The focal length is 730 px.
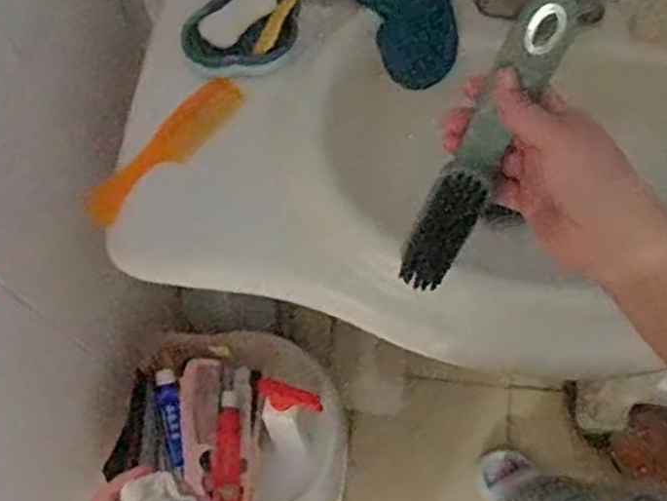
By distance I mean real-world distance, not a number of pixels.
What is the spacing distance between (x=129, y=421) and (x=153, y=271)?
12.85 inches

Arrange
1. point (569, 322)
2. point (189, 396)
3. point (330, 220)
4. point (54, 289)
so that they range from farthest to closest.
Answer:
point (189, 396) → point (54, 289) → point (330, 220) → point (569, 322)

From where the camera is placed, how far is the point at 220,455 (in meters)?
0.960

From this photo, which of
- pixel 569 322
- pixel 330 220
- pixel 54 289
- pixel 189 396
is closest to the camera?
pixel 569 322

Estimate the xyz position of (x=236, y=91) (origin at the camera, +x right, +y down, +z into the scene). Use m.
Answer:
(-0.097, -0.158, 0.729)

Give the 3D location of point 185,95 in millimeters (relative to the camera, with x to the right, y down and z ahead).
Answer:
(-148, -156, 734)

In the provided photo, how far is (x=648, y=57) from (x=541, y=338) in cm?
36.7

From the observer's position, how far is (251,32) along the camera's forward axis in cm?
74.5

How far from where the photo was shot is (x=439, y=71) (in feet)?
2.398

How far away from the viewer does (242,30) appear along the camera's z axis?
743mm

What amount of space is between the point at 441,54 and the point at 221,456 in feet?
1.904

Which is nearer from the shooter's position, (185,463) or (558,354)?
(558,354)

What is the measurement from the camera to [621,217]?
0.404m

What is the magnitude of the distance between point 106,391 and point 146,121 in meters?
0.367

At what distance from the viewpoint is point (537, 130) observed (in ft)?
1.398

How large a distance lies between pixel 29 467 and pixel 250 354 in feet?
1.104

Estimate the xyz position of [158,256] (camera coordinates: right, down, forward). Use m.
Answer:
(-0.164, 0.006, 0.684)

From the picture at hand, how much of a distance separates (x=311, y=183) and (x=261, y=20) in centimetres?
18.5

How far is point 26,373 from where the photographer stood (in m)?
0.821

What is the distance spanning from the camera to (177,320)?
1.022 metres

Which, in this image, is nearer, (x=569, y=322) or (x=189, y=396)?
(x=569, y=322)

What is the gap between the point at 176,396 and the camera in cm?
97.9

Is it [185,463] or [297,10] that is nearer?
[297,10]
